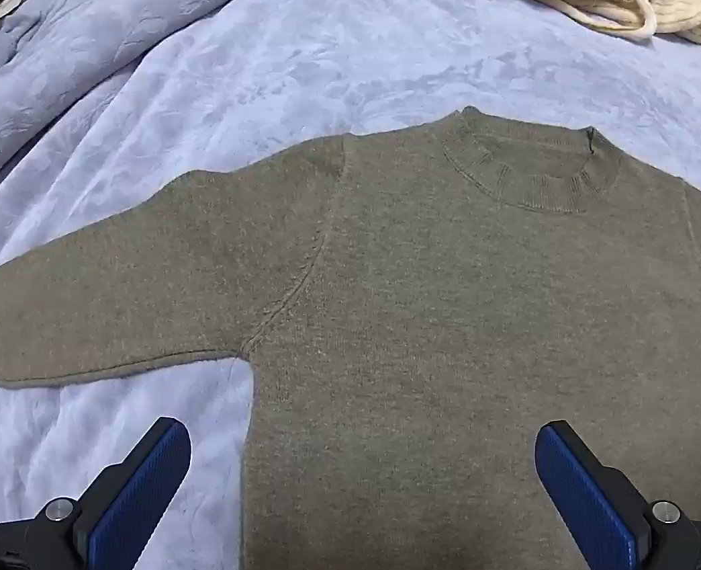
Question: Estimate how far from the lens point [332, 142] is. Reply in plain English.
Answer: About 33.0 centimetres from the camera.

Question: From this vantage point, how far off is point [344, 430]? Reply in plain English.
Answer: 24.3 centimetres.

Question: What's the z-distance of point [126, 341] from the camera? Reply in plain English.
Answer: Roughly 27.8 centimetres.

